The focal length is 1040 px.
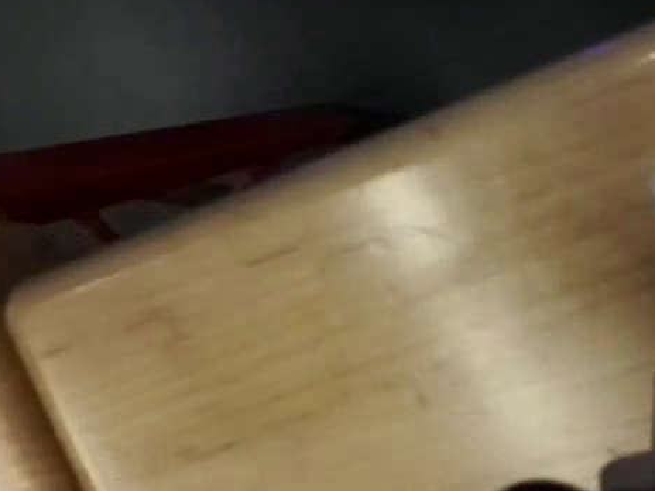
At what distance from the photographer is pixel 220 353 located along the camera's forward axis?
22.5 centimetres

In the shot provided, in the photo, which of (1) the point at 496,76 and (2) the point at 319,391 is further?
(1) the point at 496,76

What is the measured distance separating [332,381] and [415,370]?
18 mm

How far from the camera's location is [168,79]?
1.193 m

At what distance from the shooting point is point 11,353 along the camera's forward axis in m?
0.246

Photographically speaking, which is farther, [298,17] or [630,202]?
[298,17]

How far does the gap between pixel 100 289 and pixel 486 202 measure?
8.5 centimetres

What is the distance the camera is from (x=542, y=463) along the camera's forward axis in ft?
0.674

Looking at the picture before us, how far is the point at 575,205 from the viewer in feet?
0.642

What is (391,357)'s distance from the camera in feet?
0.697

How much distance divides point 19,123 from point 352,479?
1.109 metres

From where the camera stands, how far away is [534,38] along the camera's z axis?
3.414ft

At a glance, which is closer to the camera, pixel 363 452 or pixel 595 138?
pixel 595 138

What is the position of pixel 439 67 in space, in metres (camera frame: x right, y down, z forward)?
(0.116, -0.183, 1.079)

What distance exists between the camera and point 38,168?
0.710 metres

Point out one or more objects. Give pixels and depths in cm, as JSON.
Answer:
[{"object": "worktop", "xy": [325, 391], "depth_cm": 21.9}]

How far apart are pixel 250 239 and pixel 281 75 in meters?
0.944

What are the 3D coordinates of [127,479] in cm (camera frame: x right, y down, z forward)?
(-4.3, 5.1, 23.7)
